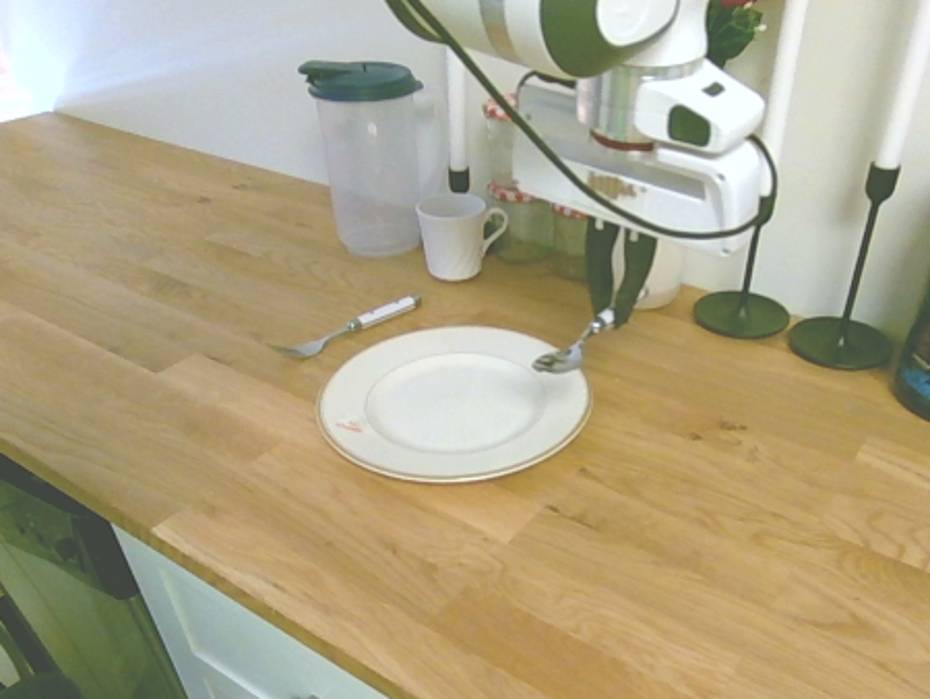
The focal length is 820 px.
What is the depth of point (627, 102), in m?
0.541
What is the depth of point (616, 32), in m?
0.452
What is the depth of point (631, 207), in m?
0.613
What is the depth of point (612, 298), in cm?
68.4
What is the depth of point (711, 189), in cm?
56.5
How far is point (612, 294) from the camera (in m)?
0.681
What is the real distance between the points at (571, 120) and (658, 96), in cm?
8.9
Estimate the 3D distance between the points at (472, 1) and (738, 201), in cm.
21.4
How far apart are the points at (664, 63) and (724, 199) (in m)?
0.096
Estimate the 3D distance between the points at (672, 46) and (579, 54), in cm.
9.8
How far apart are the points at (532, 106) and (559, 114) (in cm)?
2.5
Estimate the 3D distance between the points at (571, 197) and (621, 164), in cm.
5.4
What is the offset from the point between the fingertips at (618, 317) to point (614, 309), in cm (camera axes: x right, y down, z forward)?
-0.4, -0.6, -0.9
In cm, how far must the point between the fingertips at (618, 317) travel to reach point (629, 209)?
11.0
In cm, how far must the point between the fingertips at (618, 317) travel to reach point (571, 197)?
11.3
